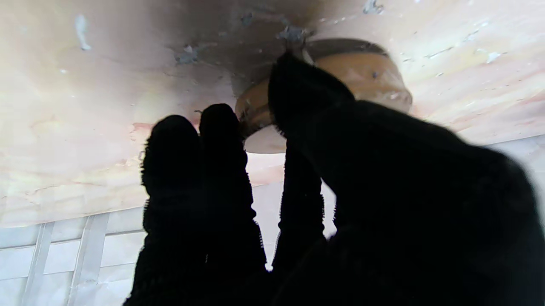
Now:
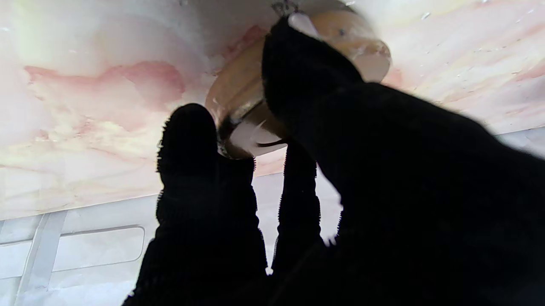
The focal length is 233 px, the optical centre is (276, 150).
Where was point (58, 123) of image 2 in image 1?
[137, 154]
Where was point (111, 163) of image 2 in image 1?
hidden
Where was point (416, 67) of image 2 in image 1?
[430, 103]
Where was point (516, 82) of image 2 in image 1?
[521, 105]
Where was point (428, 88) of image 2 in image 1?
[441, 115]
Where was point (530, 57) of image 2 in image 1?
[532, 89]
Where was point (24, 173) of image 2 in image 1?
[91, 187]
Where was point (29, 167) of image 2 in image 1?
[98, 183]
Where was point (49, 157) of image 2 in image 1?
[118, 176]
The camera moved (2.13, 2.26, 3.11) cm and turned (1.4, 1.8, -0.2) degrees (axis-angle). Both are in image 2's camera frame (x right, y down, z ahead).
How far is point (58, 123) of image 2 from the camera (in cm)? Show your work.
Match in image 1: (137, 154)
Lens distortion: small
With the camera's turn undone = (137, 154) rotated by (-1.4, -1.8, 0.2) degrees = (127, 159)
Shift in x = 127 − 58 = 69 px
Pixels from centre = 127 − 276 = -149 px
Depth = (focal length × move right − pixels from centre × move ahead) / shift = (233 × 2.13 − (-149) × 3.11) / 69 = (496.29 − (-463.39)) / 69 = 959.68 / 69 = 13.9 cm
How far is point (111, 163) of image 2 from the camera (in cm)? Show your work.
Match in image 1: hidden, so can't triangulate
Depth ≈ 20.6 cm
